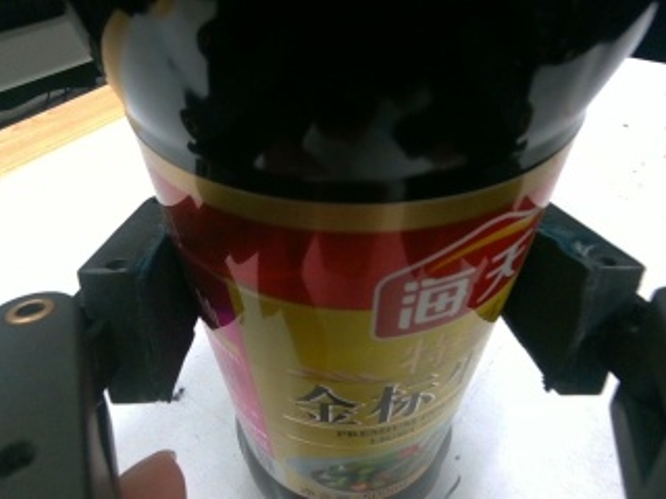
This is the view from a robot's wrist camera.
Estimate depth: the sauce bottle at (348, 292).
67 millimetres
